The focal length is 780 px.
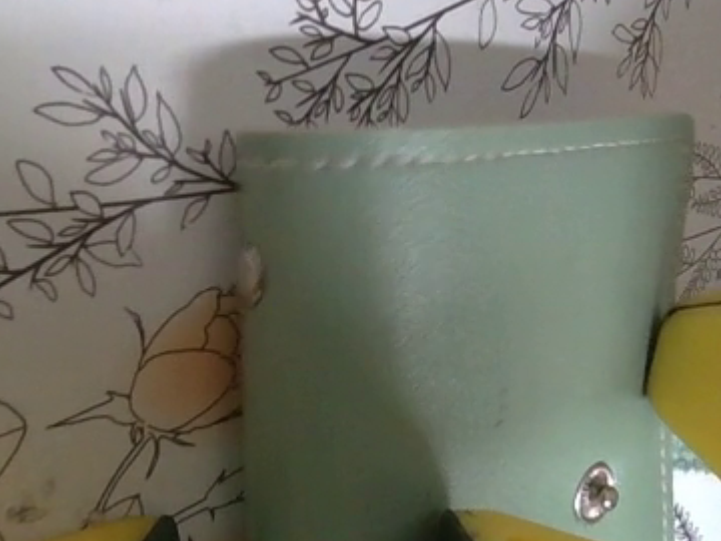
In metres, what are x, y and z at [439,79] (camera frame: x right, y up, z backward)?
(0.010, 0.026, -0.106)

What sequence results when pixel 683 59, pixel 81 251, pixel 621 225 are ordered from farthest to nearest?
1. pixel 683 59
2. pixel 621 225
3. pixel 81 251

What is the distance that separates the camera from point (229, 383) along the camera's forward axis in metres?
0.094

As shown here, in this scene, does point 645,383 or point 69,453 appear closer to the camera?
point 69,453

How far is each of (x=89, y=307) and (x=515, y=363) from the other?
51mm

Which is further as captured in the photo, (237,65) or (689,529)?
(689,529)

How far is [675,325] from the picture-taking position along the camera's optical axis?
0.371 feet

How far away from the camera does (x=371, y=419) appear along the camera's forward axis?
87mm

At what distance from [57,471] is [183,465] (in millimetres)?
15

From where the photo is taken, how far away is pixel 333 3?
0.093 meters

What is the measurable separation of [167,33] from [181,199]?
0.018 metres

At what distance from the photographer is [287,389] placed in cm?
8.3

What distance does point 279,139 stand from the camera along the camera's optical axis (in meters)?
0.078

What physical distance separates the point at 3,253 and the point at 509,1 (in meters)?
0.076

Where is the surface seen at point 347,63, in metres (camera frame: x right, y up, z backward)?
(-0.002, 0.026, -0.096)

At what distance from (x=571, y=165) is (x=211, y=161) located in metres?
0.043

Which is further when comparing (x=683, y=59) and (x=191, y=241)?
(x=683, y=59)

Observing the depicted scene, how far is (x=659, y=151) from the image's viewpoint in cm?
10.8

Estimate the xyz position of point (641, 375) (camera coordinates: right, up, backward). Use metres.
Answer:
(0.040, -0.015, -0.116)

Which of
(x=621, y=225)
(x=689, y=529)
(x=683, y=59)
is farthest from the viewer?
(x=689, y=529)

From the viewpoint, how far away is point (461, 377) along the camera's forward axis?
0.092 meters

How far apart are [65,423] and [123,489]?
0.037ft

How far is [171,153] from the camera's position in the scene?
0.084m
